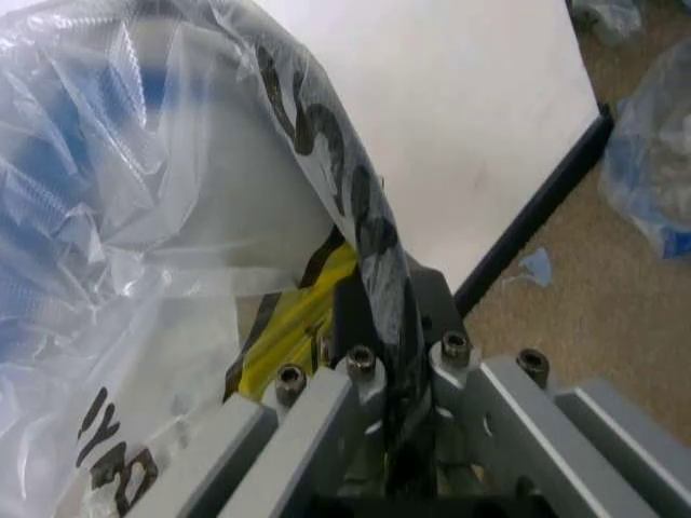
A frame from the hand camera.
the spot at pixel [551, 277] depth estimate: 54 centimetres.
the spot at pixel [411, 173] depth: 46 centimetres.
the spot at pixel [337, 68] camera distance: 37 centimetres.
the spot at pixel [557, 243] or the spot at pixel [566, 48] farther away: The spot at pixel [557, 243].
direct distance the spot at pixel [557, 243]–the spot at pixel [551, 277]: 4 centimetres.
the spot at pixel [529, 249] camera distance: 57 centimetres.
